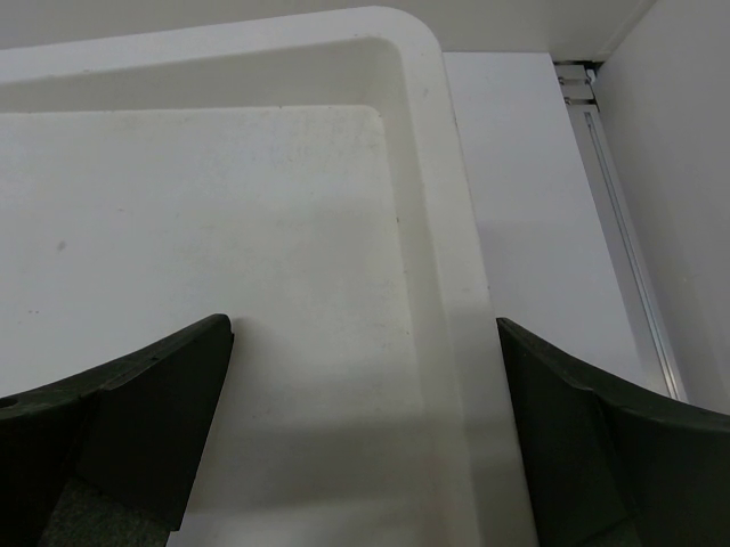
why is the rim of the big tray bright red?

it's not red, the rim is an off-white colour.

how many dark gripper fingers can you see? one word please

two

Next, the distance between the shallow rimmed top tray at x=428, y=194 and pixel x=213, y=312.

80 millimeters.

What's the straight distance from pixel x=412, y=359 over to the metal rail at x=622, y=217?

446 millimeters.

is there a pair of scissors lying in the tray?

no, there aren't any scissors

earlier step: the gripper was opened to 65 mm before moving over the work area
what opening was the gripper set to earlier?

it was opened to 65 mm.

